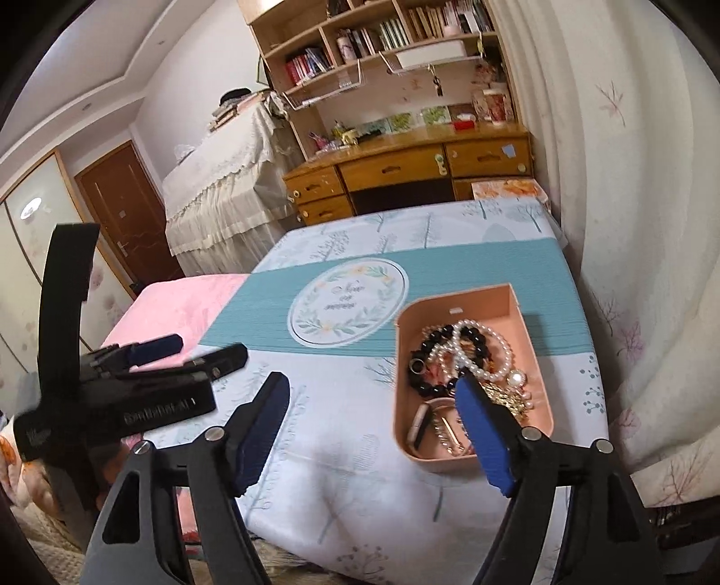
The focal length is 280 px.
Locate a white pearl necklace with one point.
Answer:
(484, 335)

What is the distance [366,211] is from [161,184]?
2.871 meters

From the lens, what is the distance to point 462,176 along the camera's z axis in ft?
3.286

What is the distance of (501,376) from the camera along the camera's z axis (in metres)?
0.246

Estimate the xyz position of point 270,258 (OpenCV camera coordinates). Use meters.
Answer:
(-0.268, -0.132, 0.679)

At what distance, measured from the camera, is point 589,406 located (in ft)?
0.631

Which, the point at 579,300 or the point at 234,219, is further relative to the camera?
the point at 234,219

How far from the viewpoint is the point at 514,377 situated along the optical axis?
0.244 metres

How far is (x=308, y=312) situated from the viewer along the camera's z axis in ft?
1.467

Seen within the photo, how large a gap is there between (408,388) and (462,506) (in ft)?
0.435

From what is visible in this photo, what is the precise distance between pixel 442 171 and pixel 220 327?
1002 millimetres

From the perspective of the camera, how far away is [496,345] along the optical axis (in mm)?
285

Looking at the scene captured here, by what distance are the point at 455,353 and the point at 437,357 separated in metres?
0.022

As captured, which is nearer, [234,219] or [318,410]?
[318,410]

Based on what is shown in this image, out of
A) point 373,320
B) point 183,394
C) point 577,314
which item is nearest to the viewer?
point 183,394

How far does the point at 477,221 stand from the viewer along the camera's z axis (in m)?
0.492

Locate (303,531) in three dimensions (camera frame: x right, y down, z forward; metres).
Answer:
(-0.067, 0.215, 0.196)

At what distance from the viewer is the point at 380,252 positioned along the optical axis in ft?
1.686

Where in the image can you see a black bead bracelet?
[424, 353]

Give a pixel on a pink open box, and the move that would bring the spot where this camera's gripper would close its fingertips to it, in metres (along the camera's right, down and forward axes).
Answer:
[518,315], offset (0.149, -0.030, 0.128)
